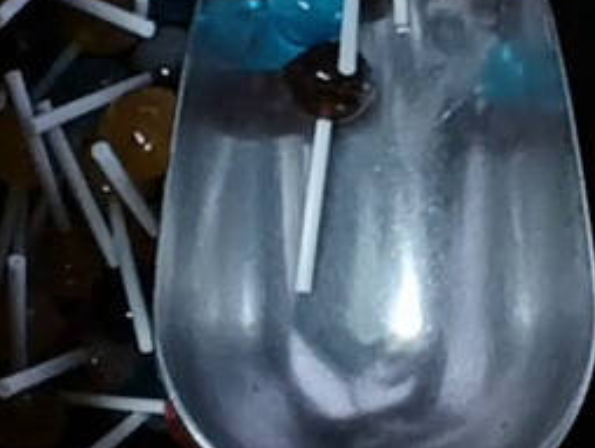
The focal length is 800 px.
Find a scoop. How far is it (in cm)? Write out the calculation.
Pixel: (383, 399)
Edge pixels: (157, 348), (594, 279)
Apparent size = √((594 − 157)² + (348 − 279)²) = 442 px
Real size ≈ 6.0 cm
Depth = focal length × real size / apparent size = 800 × 6.0 / 442 = 10.9 cm
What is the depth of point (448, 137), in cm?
12.9
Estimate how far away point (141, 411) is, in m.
0.125
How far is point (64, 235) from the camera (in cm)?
12.2
